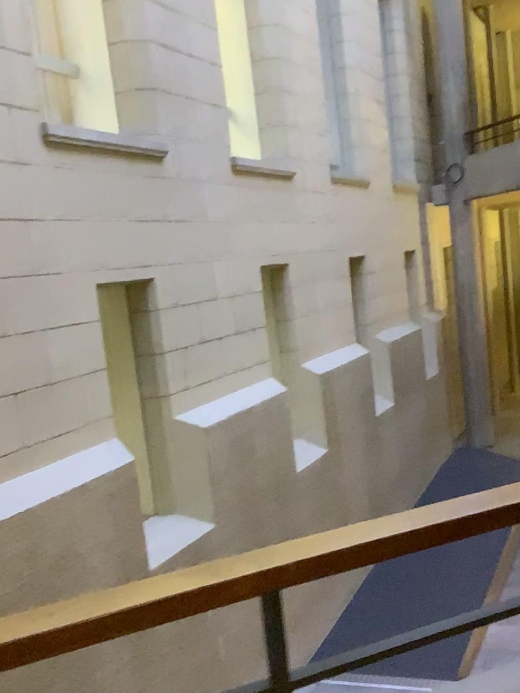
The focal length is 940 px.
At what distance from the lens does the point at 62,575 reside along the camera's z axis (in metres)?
1.62

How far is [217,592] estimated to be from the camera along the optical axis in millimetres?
1606

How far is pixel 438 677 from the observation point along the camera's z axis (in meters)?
1.99

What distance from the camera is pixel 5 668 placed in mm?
1458

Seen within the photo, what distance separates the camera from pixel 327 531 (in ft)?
5.93

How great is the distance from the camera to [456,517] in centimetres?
186

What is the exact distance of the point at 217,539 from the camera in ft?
5.93

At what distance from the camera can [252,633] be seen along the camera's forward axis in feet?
5.54
